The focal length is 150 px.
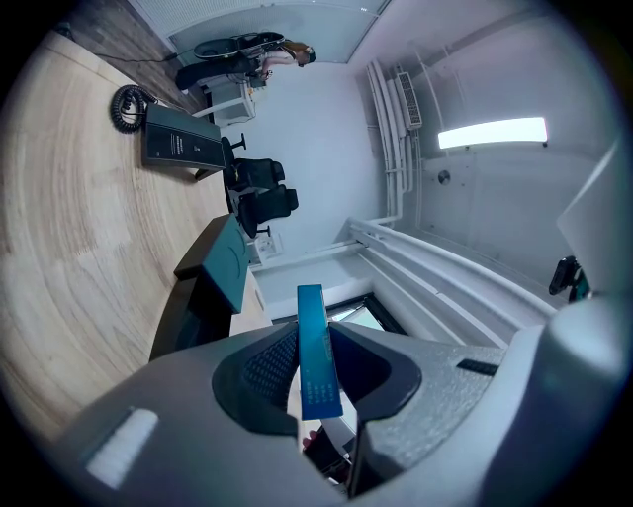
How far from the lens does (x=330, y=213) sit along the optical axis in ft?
8.46

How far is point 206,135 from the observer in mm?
242

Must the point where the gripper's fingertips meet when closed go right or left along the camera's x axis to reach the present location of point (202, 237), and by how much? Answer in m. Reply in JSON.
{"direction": "left", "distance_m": 0.274}

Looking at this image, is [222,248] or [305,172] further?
[305,172]

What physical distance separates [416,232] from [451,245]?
2.303 feet

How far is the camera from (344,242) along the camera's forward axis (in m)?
2.44

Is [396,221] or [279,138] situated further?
[396,221]

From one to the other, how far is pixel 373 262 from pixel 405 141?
2086mm

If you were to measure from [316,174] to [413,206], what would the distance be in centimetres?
177.1

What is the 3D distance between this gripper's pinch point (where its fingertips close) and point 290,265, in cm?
243.9

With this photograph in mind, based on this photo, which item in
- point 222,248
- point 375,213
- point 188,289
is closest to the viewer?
point 188,289

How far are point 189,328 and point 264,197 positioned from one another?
2.12 meters

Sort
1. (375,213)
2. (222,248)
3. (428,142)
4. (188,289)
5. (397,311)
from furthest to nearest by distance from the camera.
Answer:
(375,213) → (428,142) → (397,311) → (222,248) → (188,289)

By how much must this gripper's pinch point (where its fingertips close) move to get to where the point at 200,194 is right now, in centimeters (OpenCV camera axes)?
(-32.6, -20.9, 23.0)

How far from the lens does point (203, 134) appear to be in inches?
9.24

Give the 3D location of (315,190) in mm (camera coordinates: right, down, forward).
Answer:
(-8, -1000, 2384)

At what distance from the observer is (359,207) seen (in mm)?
2657

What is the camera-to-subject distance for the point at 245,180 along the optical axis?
1513mm

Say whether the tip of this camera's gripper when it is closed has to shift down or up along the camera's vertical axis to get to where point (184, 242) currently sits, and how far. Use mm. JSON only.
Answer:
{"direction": "up", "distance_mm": 71}

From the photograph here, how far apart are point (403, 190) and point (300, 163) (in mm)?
1740

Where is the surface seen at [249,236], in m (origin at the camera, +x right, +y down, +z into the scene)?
(-0.874, -0.194, 1.890)

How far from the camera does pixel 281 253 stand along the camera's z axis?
2.57m

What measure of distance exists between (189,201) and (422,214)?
3031 millimetres

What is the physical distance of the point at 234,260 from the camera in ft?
1.16

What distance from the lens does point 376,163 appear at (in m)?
2.45

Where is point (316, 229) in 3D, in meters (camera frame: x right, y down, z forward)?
(0.026, -0.380, 2.620)

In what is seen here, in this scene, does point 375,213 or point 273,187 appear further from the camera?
point 375,213
